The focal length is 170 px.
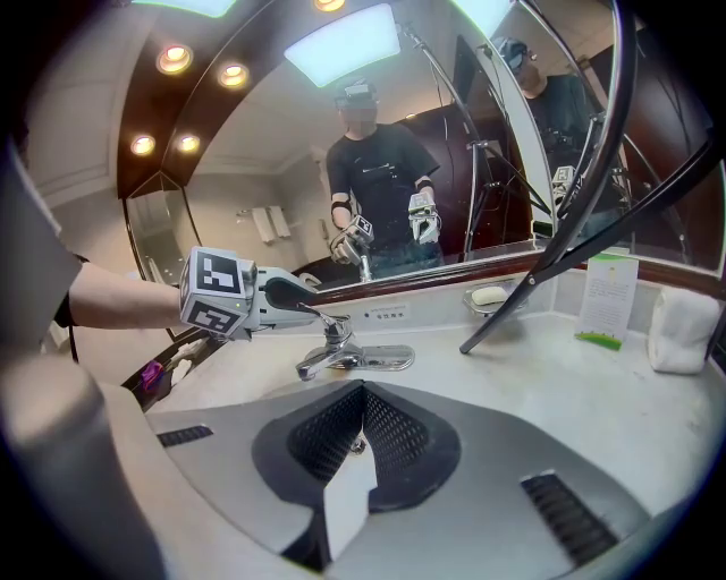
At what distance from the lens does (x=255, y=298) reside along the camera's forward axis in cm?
21.5

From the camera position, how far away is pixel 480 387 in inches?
7.99

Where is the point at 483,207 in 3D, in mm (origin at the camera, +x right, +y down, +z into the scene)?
(337, -244, 401)

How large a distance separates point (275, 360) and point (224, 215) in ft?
5.001

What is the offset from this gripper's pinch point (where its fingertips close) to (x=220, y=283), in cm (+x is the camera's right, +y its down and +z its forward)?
(-15.4, -6.4, 5.2)

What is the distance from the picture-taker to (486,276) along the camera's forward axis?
279 millimetres

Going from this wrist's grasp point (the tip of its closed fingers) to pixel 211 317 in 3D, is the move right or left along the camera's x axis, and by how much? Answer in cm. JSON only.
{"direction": "left", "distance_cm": 16.9}

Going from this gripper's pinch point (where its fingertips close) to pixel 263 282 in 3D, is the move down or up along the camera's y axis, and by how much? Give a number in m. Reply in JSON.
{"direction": "up", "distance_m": 0.070}

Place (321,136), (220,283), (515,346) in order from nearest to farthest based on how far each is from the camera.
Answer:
1. (220,283)
2. (515,346)
3. (321,136)

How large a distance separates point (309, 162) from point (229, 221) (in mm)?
1066

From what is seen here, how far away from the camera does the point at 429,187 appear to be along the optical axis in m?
0.678

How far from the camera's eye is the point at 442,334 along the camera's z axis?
0.336m

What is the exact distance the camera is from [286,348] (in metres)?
0.497

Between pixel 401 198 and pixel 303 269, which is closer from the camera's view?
pixel 401 198

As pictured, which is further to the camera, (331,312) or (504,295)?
(331,312)

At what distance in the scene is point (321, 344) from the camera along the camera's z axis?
1.486 ft

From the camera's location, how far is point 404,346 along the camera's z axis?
13.61 inches

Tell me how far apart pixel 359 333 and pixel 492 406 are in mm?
332

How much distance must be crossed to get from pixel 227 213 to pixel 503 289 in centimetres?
190.6

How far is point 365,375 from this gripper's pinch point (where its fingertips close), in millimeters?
227

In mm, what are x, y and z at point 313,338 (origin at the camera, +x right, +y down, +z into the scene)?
(-157, 136, 502)

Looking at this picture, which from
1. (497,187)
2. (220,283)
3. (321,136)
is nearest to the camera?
(220,283)

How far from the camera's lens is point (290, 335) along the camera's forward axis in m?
0.562

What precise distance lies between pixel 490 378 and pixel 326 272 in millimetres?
2018

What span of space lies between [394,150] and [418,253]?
539 millimetres

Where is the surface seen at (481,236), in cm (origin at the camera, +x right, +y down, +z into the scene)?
(57.3, -28.4, 72.8)

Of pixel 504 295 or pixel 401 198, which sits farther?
pixel 401 198
